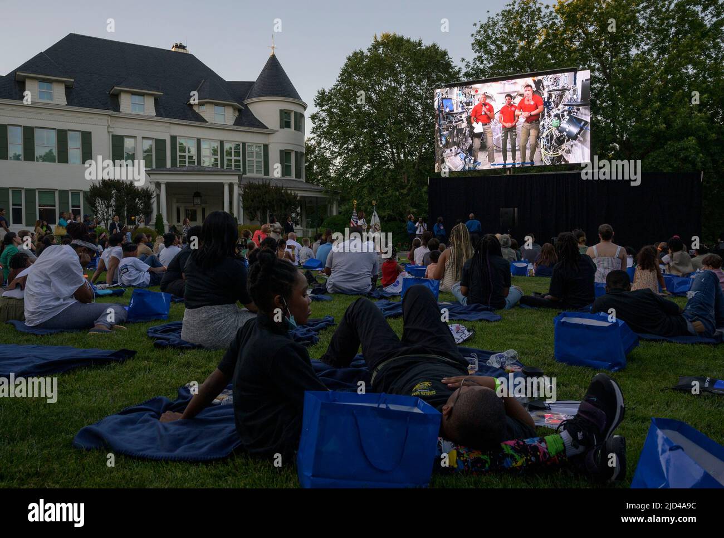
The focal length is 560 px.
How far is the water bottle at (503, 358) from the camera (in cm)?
531.2
